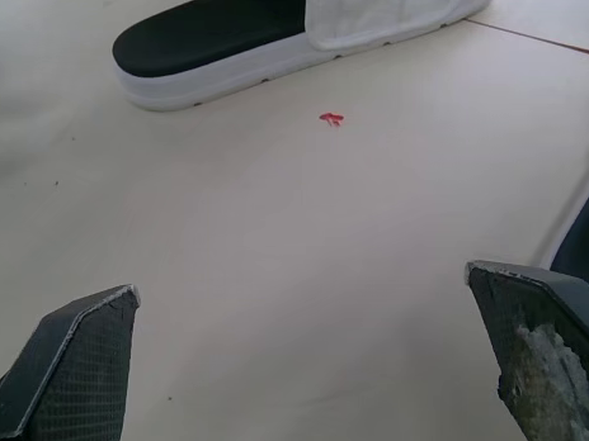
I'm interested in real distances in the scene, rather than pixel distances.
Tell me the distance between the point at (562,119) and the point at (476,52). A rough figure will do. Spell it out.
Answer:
six centimetres
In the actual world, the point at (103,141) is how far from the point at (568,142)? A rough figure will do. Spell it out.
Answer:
twenty-one centimetres
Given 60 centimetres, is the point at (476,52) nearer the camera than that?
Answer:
yes
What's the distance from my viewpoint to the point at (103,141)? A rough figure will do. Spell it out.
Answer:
twenty-five centimetres
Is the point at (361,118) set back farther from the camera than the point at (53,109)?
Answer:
no
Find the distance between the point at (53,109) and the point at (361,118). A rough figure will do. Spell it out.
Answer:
seventeen centimetres
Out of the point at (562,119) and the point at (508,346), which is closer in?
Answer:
the point at (508,346)
